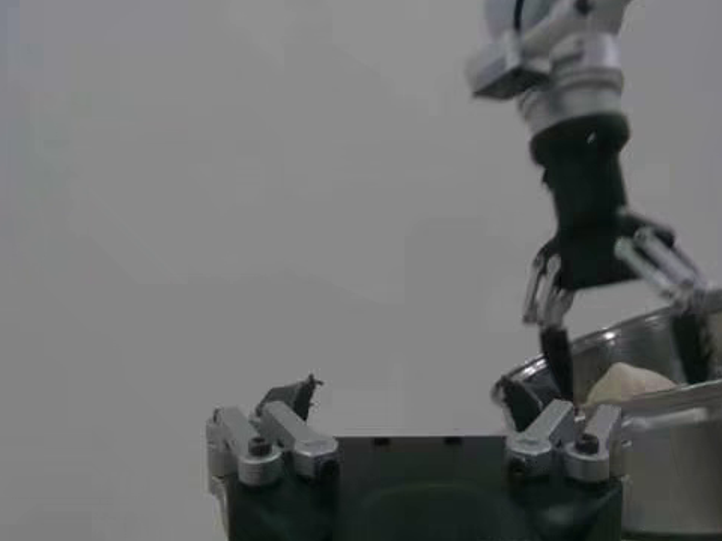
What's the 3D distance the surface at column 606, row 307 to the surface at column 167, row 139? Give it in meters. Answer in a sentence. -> The surface at column 606, row 307 and the surface at column 167, row 139 sit about 0.633 m from each other.
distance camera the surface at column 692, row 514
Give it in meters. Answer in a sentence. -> From where the picture was taken, the surface at column 692, row 514 is about 0.222 m away.
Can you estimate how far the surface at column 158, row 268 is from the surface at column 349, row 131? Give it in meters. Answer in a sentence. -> The estimated distance from the surface at column 158, row 268 to the surface at column 349, row 131 is 0.296 m.
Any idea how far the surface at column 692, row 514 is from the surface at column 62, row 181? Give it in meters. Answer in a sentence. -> The distance from the surface at column 692, row 514 to the surface at column 62, row 181 is 0.672 m.
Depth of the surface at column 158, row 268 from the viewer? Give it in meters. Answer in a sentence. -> The distance from the camera to the surface at column 158, row 268 is 0.605 m.
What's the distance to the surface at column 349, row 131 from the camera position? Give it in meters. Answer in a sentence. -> The surface at column 349, row 131 lies at roughly 0.657 m from the camera.
